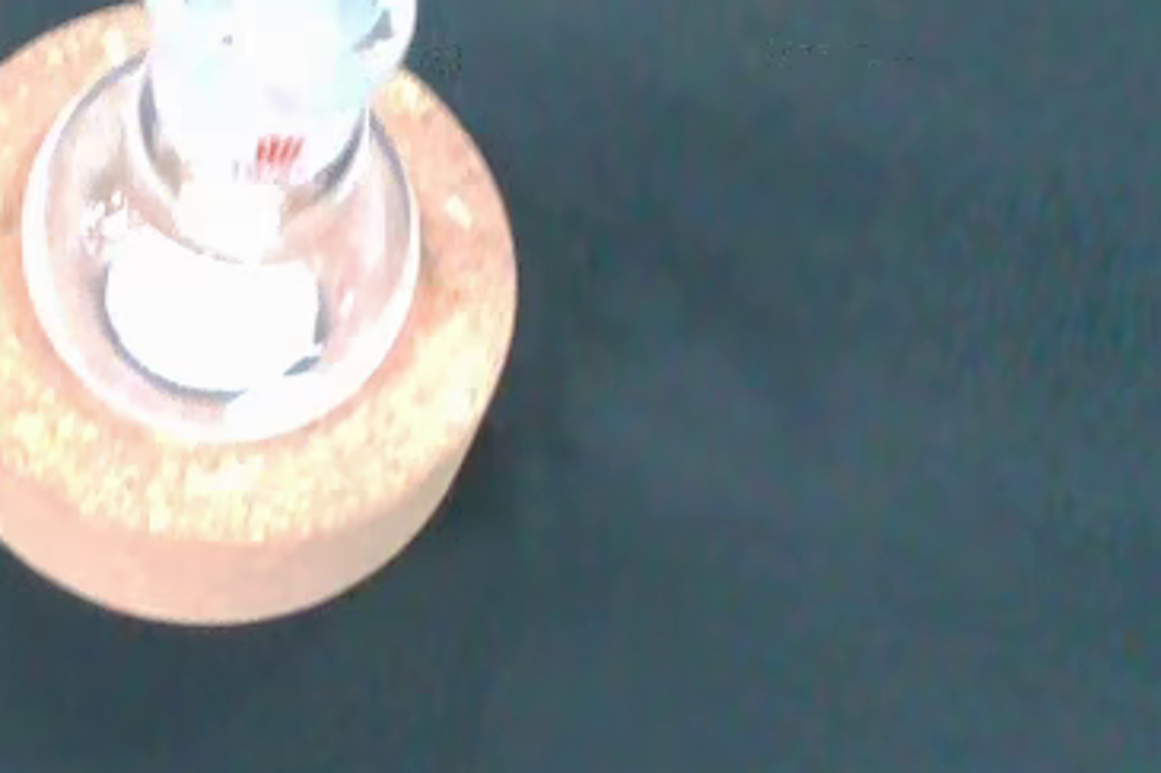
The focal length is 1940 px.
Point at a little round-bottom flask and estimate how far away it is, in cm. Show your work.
Location: (221, 224)
Endpoints: (39, 155), (396, 155)
Apparent span = 396 - 39 = 357 px
Actual span ≈ 4.5 cm
Distance = focal length × actual span / apparent span = 1940 × 4.5 / 357 = 24.5 cm
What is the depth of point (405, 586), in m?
0.268
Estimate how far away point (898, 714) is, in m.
0.270
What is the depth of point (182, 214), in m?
0.228
